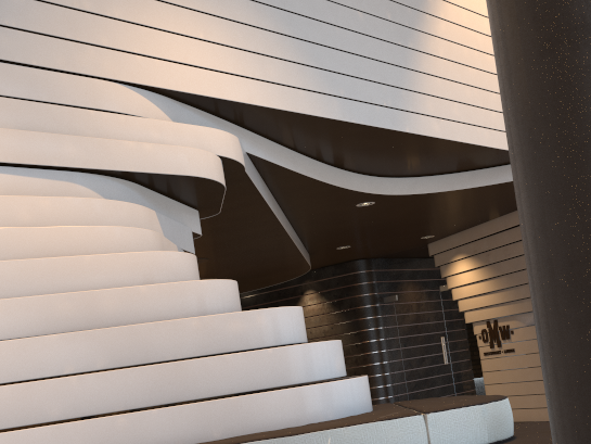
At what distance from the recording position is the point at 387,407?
4335mm

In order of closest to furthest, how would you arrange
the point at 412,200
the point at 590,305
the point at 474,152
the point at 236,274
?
the point at 590,305, the point at 474,152, the point at 412,200, the point at 236,274

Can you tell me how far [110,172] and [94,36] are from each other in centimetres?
76

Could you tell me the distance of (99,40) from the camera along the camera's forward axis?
5.47 metres

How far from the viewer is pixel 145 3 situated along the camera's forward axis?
5.81 m

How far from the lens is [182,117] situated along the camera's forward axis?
19.8 feet

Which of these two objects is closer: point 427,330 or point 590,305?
point 590,305

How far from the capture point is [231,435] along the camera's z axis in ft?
12.6

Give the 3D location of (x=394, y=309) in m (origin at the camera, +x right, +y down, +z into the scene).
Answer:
(1.54, 1.36, 14.79)

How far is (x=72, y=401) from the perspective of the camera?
150 inches

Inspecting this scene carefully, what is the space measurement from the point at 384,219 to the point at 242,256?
5.54 feet

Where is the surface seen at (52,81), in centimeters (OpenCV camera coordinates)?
(-126, -71, 518)

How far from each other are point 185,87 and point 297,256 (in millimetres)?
6094

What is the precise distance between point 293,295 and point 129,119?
33.6 ft

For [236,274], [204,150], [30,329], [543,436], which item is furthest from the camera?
[236,274]

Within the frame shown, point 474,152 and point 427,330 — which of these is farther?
point 427,330

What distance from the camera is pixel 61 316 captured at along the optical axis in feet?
13.4

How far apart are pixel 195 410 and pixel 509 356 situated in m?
9.75

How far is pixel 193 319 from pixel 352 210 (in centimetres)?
607

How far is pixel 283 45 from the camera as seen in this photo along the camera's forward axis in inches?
265

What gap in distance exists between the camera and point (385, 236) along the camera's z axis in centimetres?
1255

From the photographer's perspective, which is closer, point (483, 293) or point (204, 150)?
point (204, 150)

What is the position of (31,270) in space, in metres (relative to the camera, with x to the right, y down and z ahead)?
(-1.15, 0.22, 4.21)
